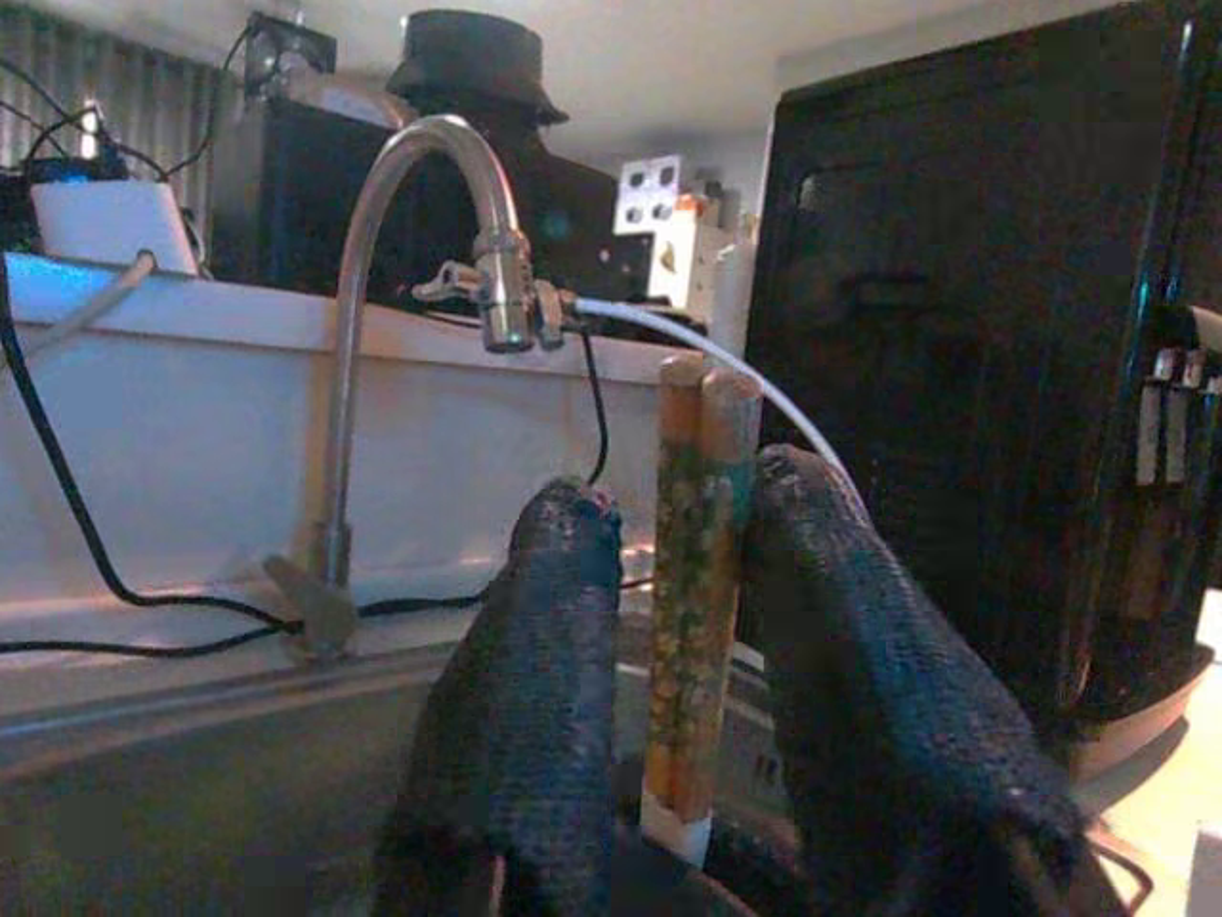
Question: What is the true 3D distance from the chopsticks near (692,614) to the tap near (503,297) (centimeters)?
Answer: 26.0 centimeters

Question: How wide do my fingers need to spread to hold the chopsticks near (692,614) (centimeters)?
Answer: 1.1 centimeters

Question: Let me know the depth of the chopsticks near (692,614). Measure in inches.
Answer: 4.1 inches

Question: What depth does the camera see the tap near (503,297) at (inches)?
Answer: 13.4 inches

